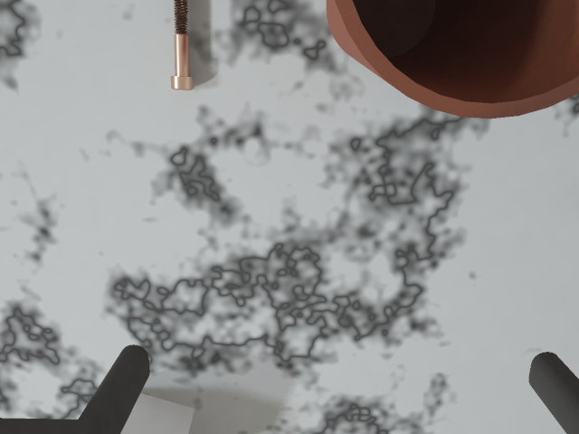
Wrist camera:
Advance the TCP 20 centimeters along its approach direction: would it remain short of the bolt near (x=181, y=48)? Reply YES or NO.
NO
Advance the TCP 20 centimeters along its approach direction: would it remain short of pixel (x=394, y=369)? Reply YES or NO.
NO
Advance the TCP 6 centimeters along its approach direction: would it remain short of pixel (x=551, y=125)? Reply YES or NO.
YES
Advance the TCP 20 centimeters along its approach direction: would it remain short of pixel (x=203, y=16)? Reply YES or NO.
NO
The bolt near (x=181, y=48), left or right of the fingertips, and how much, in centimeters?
6 centimeters to the left
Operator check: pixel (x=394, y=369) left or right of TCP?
right
